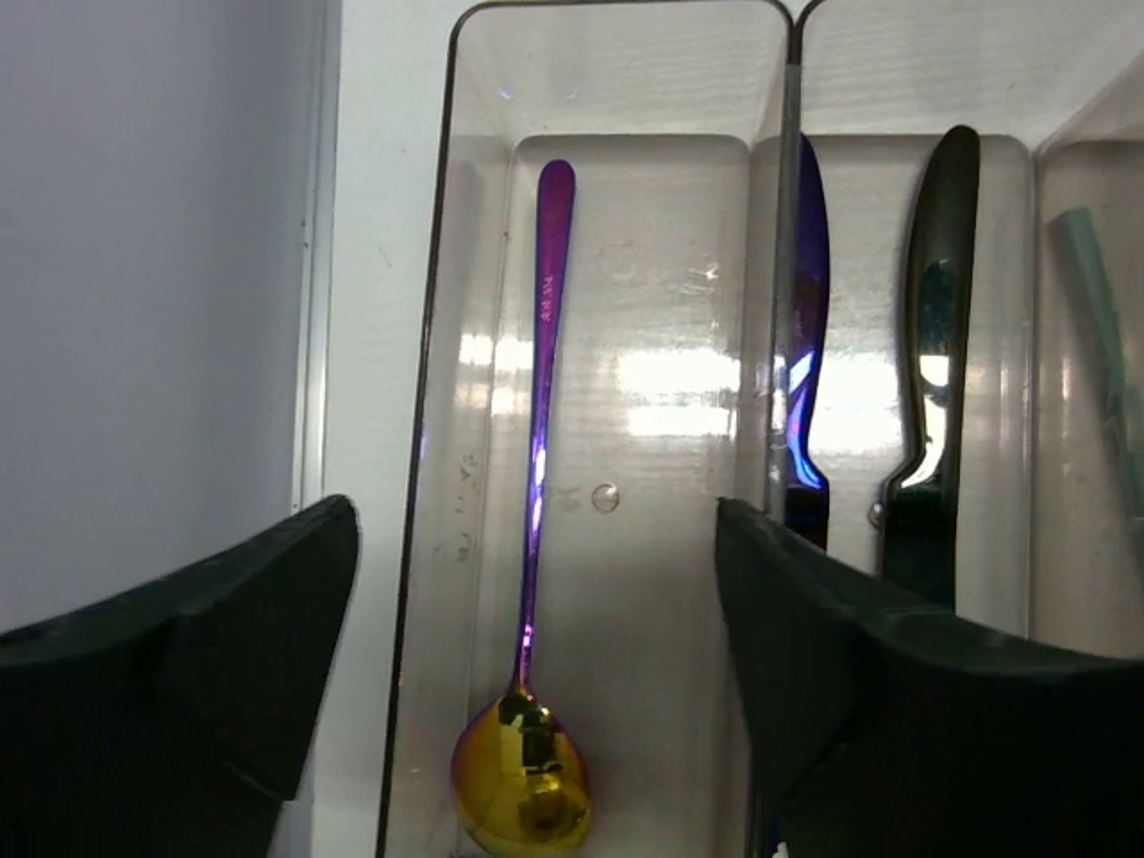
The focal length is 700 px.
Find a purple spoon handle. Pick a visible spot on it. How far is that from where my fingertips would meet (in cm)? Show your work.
Where the fingertips would meet: at (533, 514), depth ≈ 14.9 cm
Purple spoon handle: at (558, 179), depth ≈ 21.8 cm
Forward = object depth - fingertip depth = 21.8 - 14.9 = 6.9 cm
Right of the fingertips ≈ 0.5 cm
Down from the fingertips ≈ -9.6 cm
Distance = sqrt(forward^2 + right^2 + down^2) = sqrt(6.9^2 + 0.5^2 + (-9.6)^2) = 11.8 cm
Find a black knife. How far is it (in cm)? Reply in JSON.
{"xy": [919, 496], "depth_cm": 19.3}
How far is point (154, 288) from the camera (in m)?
0.200
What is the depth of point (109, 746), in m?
0.069
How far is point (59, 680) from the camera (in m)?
0.062
